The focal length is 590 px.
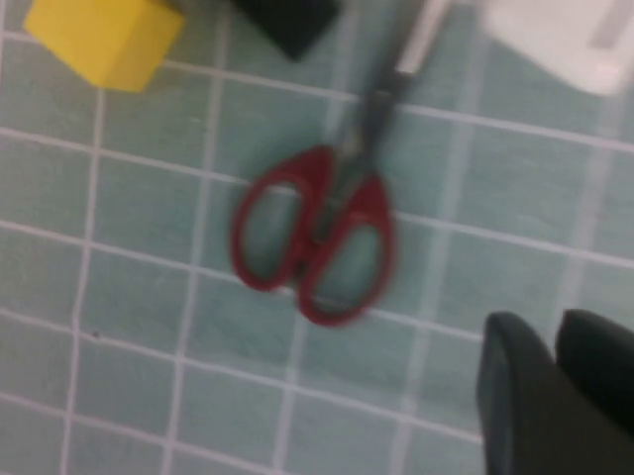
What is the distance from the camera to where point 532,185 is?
22.2 centimetres

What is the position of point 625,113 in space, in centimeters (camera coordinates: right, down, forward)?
(11.3, -4.7, 21.4)

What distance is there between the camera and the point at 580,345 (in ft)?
0.38

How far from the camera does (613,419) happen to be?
0.337 feet

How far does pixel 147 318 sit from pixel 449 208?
0.438 feet

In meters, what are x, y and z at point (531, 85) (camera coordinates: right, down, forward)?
(0.081, -0.058, 0.218)

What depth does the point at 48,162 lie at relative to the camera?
0.829 feet

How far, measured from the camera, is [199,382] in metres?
0.26

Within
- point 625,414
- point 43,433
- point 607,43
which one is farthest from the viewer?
point 43,433

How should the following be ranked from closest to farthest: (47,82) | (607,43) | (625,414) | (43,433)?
(625,414), (607,43), (47,82), (43,433)

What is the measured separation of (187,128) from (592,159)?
15.4 cm

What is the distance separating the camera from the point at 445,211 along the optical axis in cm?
22.8

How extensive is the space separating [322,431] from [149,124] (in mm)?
146

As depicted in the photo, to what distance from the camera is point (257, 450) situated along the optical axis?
0.839 ft

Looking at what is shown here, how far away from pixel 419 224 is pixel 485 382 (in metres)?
0.14

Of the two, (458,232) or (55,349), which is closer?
(458,232)

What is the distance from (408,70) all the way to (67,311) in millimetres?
174

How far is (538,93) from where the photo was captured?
218 millimetres

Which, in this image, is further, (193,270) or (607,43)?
(193,270)

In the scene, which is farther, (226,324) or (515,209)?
(226,324)

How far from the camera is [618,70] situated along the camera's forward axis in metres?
0.20

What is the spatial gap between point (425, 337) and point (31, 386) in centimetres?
17.5

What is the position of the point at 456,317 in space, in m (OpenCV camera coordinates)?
(0.058, 0.029, 0.233)
